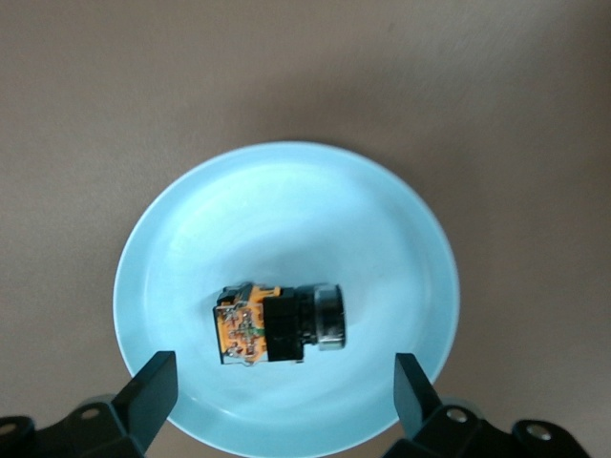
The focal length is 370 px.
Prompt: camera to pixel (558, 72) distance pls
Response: 7.8 in

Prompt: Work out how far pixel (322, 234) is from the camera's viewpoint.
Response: 8.1 in

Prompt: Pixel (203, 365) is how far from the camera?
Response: 8.6 in

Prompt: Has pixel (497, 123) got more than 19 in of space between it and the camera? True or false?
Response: false

